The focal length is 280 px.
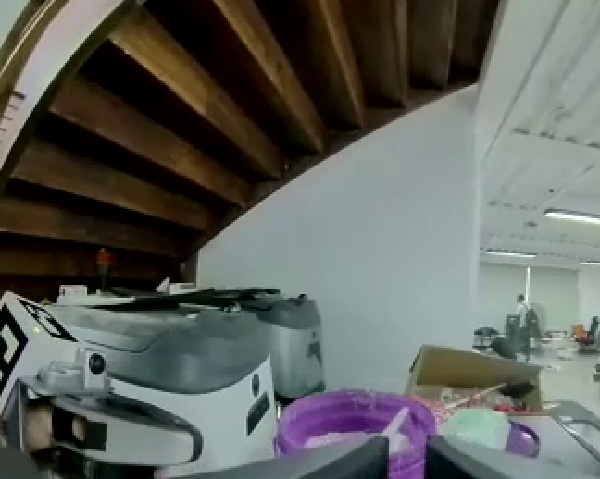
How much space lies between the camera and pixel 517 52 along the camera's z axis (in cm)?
102.4

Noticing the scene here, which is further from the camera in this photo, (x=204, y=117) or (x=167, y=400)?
(x=204, y=117)

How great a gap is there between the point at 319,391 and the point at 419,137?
1533 millimetres

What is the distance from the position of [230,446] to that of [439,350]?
0.836m

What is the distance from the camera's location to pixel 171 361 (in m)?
0.453

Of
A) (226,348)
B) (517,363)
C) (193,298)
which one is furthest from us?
(517,363)

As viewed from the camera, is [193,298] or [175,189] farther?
[175,189]

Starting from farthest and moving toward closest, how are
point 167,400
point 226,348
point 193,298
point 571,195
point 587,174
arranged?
1. point 571,195
2. point 587,174
3. point 193,298
4. point 226,348
5. point 167,400

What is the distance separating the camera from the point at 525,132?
6.062ft

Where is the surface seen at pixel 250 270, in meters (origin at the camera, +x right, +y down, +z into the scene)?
(-0.302, 0.186, 1.796)

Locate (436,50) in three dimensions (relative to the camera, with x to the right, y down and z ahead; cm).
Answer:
(60.0, -101.9, 125.2)

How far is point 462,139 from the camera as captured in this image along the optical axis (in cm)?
149.5

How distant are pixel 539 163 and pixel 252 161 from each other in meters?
2.634

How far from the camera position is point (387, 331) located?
4.807 feet

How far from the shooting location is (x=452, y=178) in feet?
4.864

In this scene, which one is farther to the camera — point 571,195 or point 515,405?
point 571,195

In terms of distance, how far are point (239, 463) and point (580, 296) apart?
206.21 inches

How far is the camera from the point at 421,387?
94.3 cm

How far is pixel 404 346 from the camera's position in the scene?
1.423 meters

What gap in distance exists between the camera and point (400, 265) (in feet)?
4.915

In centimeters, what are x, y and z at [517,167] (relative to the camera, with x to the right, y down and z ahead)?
(215.1, -88.8, 233.8)

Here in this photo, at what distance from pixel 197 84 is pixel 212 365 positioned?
101.9 cm

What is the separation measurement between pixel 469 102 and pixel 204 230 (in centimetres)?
182.0
